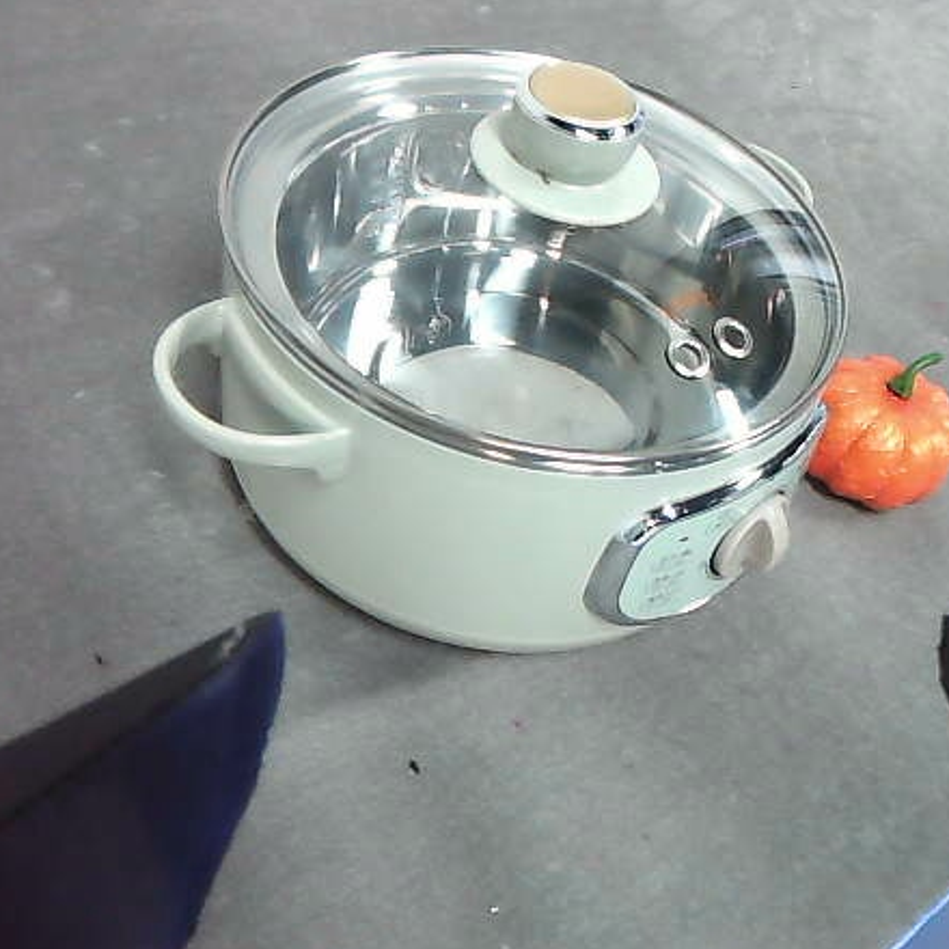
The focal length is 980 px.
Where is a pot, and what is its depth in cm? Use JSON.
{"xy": [527, 326], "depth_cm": 50.9}
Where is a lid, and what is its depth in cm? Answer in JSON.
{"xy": [561, 193], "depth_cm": 34.3}
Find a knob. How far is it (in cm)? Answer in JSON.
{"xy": [758, 542], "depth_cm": 36.9}
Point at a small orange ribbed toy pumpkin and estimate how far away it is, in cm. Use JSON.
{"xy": [887, 451], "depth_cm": 48.9}
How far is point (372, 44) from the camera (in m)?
0.697
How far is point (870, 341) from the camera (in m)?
0.612
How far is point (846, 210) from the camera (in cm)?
70.5
